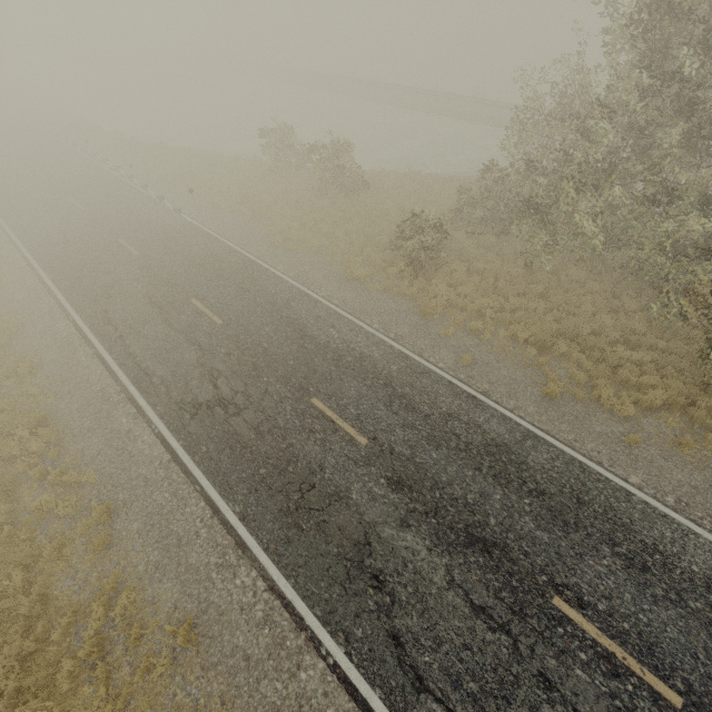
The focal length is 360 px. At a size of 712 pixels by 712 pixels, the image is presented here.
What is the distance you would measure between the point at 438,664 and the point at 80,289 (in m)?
18.0

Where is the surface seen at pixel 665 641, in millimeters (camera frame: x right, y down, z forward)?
(5868, 5404, 6742)

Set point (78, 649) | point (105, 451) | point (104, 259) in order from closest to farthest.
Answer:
point (78, 649)
point (105, 451)
point (104, 259)

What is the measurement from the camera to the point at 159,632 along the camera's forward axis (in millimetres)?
7234

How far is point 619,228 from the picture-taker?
39.7 feet

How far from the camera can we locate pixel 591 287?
14.6m

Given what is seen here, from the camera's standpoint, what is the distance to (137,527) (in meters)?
8.64

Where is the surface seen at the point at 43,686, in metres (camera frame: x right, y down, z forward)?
(-5.99, 6.35, 6.83)

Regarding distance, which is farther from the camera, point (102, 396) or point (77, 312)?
point (77, 312)

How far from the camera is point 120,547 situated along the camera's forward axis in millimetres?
8344

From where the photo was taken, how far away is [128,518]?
28.9 ft

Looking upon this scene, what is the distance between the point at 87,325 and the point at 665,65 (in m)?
19.7

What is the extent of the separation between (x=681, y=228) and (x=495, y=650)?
11.2 meters

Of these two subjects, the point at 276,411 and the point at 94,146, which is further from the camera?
the point at 94,146

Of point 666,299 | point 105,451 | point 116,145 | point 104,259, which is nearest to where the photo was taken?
point 105,451

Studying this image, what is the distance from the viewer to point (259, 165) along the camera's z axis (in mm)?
24781

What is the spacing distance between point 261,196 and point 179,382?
14.8 meters

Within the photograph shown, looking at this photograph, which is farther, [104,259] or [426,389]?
[104,259]

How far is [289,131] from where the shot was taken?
23328mm

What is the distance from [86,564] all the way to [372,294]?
39.7 feet

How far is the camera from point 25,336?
13.5 meters
